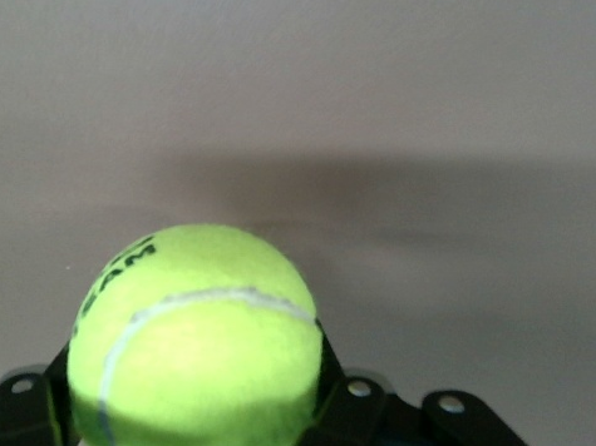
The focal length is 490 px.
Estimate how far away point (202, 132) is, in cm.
23.9
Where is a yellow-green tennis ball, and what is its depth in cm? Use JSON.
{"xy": [195, 348], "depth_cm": 10.4}
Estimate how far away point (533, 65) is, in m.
0.242
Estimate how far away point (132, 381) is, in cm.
10.4
